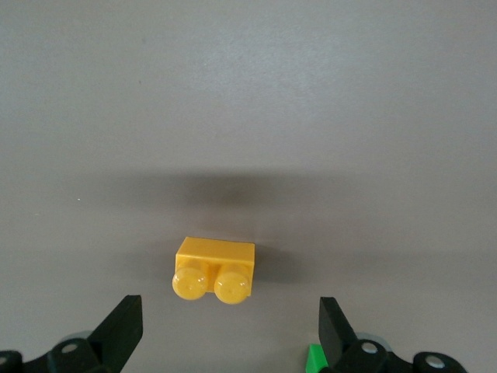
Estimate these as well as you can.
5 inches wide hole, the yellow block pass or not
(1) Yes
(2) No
1
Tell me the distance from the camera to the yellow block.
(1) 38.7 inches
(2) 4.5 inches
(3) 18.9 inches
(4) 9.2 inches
4
